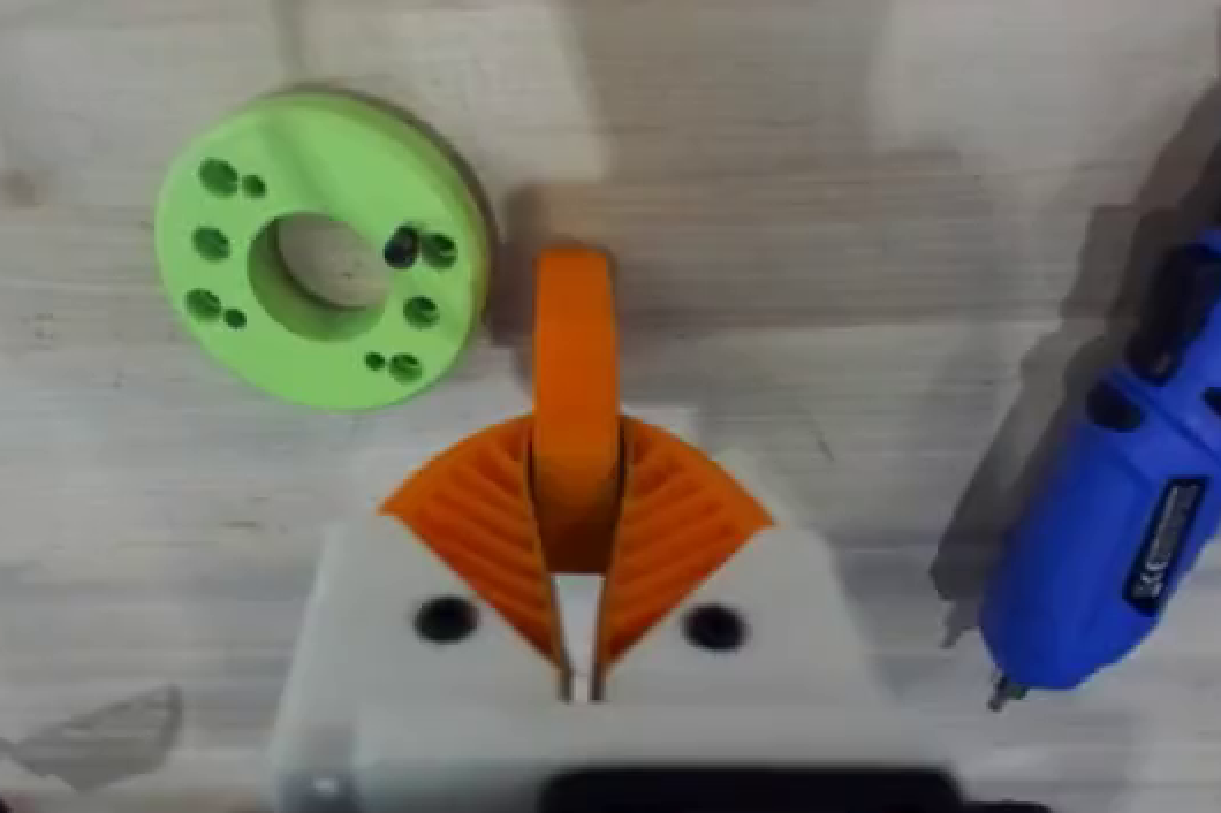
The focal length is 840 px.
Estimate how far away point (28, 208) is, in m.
0.240
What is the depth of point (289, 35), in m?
0.210
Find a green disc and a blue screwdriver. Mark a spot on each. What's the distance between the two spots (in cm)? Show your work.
Green disc: at (316, 153), depth ≈ 20.6 cm
Blue screwdriver: at (1178, 429), depth ≈ 21.6 cm
Gap across the image ≈ 22.8 cm
Depth gap = 21.6 − 20.6 = 1.0 cm
Straight-line distance = √(gap across the image² + depth gap²) = √(22.8² + 1.0²) = 22.8 cm
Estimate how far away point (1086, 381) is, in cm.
25.3
